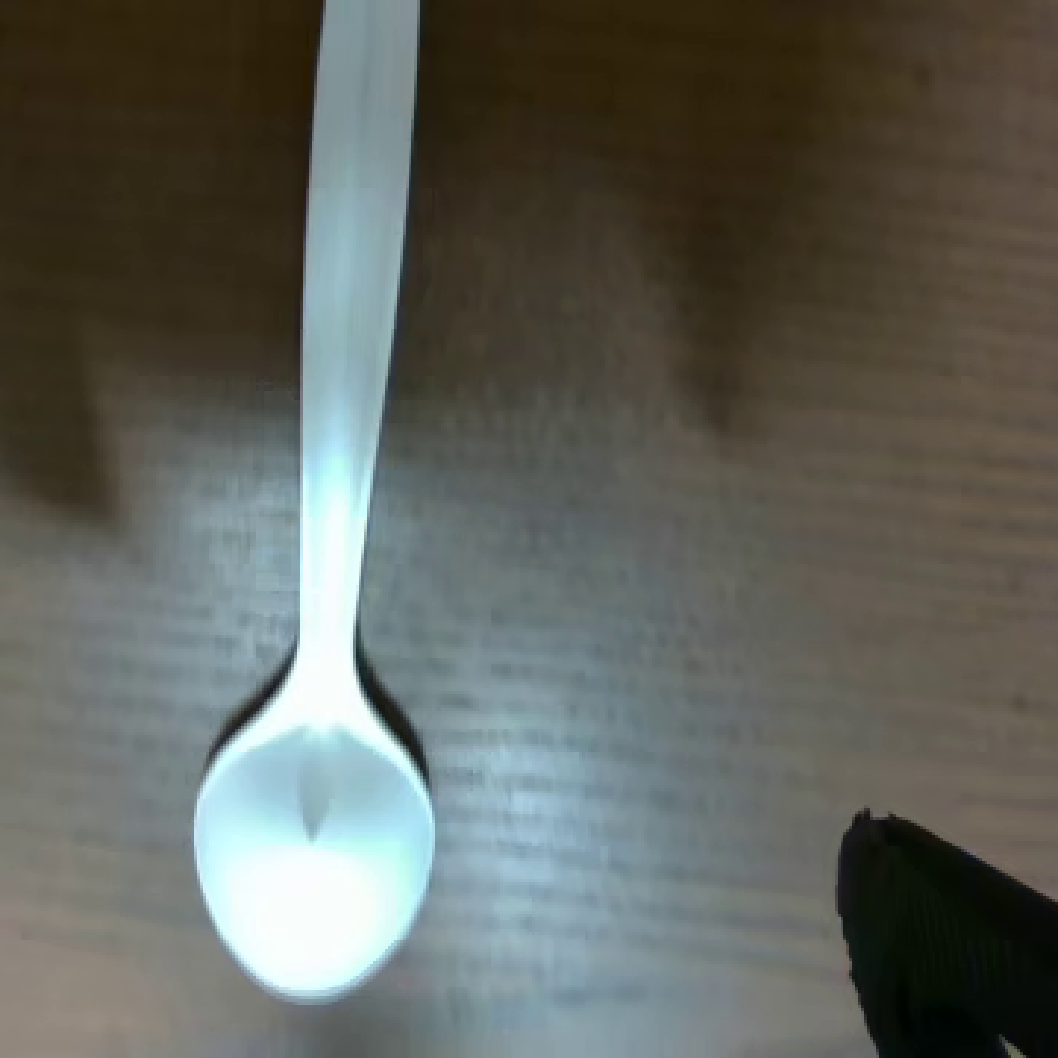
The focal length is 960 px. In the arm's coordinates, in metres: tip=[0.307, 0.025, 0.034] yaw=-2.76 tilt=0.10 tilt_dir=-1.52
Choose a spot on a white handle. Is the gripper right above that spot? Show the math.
White handle: at (354, 189)
Where the gripper would land: (388, 648)
Error right in the image ≈ -0.004 m
Error up in the image ≈ 0.063 m
Image right, in the arm's axes = (cos(yaw), sin(yaw)) = (cos(-2.76), sin(-2.76)) = (-0.928, -0.372)
Image up, in the arm's axes = (-sin(yaw), cos(yaw)) = (0.372, -0.928)
Move = error right × image right + error up × image up = -0.004 × (-0.928, -0.372) + 0.063 × (0.372, -0.928) = (0.027, -0.057) m
Target = tip + move = (0.307, 0.025) + (0.027, -0.057) = (0.334, -0.032) m
Length of the move = √(0.027² + (-0.057)²) = 0.063 m
Lined up (within 0.02 m)? 0.063 ≥ 0.02, so no
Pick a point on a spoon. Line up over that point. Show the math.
Spoon: at (315, 818)
Where the gripper would land: (388, 648)
Error right in the image ≈ -0.011 m
Error up in the image ≈ -0.025 m
Image right, in the arm's axes = (cos(yaw), sin(yaw)) = (cos(-2.76), sin(-2.76)) = (-0.928, -0.372)
Image up, in the arm's axes = (-sin(yaw), cos(yaw)) = (0.372, -0.928)
Move = error right × image right + error up × image up = -0.011 × (-0.928, -0.372) + (-0.025) × (0.372, -0.928) = (0.001, 0.027) m
Target = tip + move = (0.307, 0.025) + (0.001, 0.027) = (0.308, 0.052) m
Length of the move = √(0.001² + 0.027²) = 0.027 m
Already lined up (within 0.02 m)? 0.027 ≥ 0.02, so no
